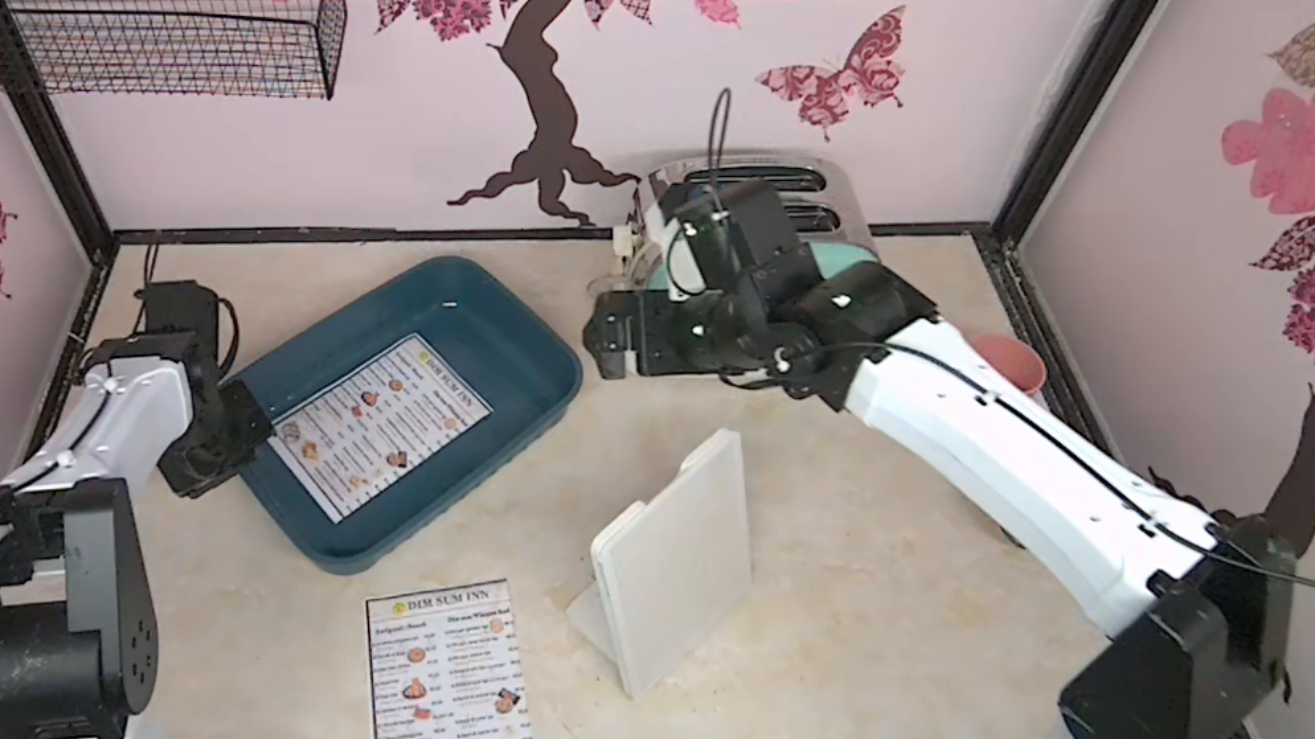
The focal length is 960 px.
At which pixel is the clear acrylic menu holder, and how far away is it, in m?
(671, 570), 0.766 m
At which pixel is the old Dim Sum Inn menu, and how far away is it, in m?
(449, 693), 0.871 m
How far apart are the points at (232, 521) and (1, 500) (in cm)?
45.6
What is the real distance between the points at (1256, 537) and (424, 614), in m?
0.66
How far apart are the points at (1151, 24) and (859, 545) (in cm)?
63.1
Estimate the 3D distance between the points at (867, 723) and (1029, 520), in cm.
44.5
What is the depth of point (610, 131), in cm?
118.6
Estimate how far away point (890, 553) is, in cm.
95.1
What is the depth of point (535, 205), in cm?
124.4
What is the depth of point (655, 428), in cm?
104.8
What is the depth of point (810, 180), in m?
1.05
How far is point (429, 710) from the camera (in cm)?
85.9
